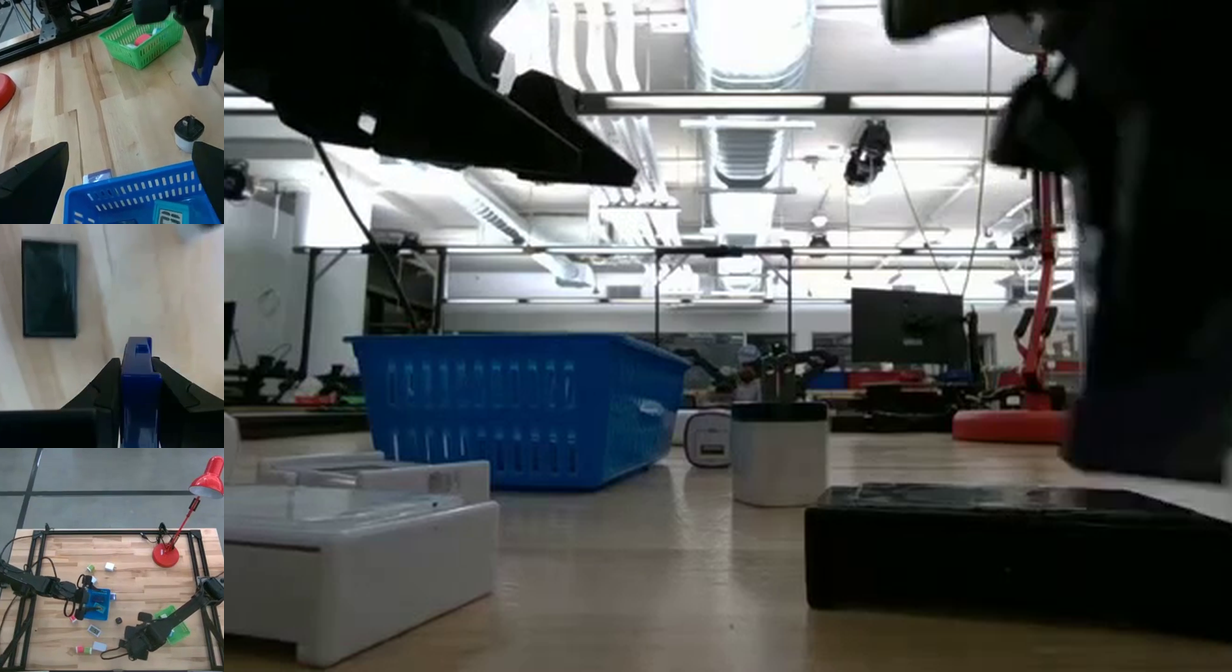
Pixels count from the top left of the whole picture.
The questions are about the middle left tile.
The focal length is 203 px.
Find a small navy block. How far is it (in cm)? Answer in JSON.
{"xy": [139, 379], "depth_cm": 7.3}
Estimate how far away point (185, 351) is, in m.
0.167
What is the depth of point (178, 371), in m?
0.169
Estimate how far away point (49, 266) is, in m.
0.131
